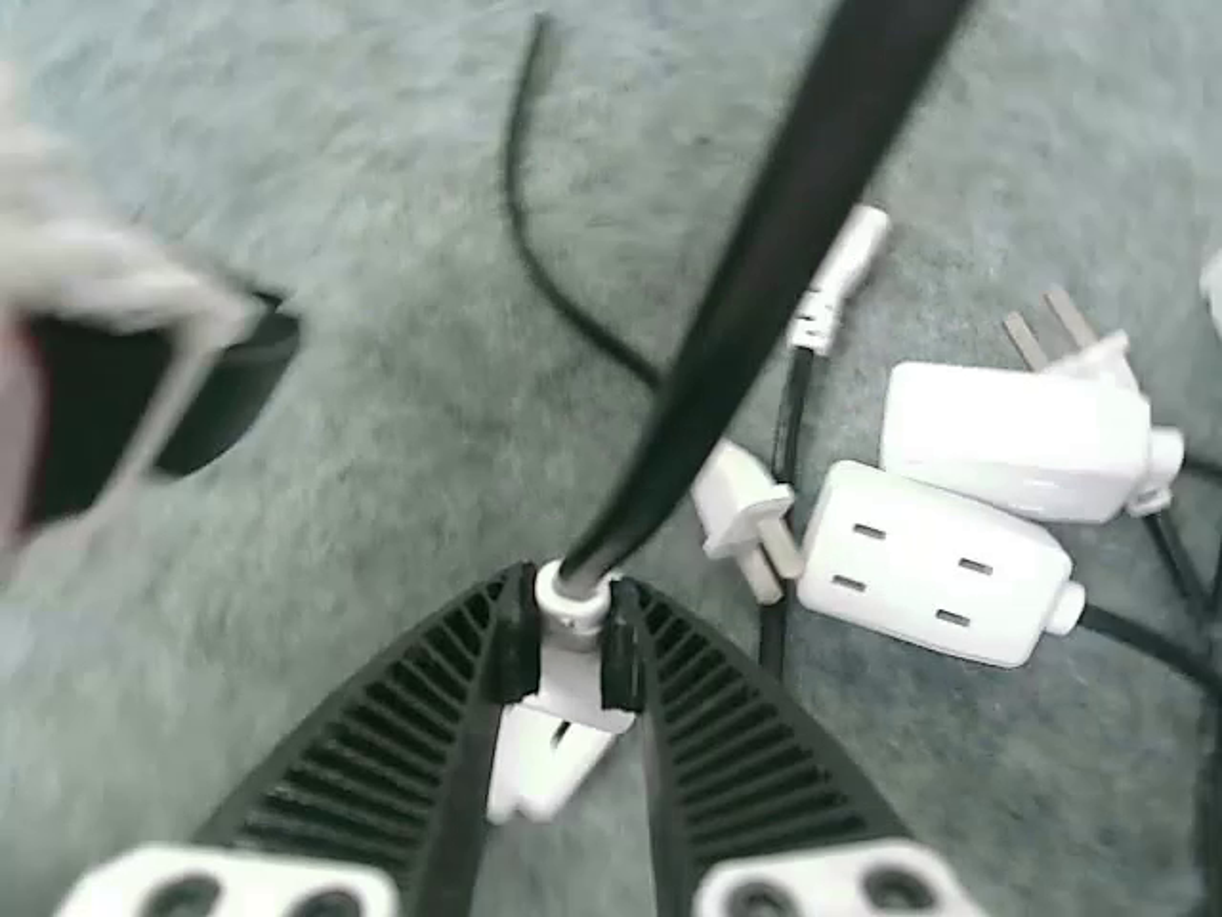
Longest visible extent of the white outlet seen at (936, 562), in mm?
57 mm
how wide would u say the white outlet seen at (936, 562) is
Give it in mm.
33 mm
Not the length, the width: how wide is the white pronged block seen at (1022, 440), in mm?
32 mm
Please tell me the depth of the loose plug seen at (736, 501) as seen from the camera. Give it in mm.
193 mm
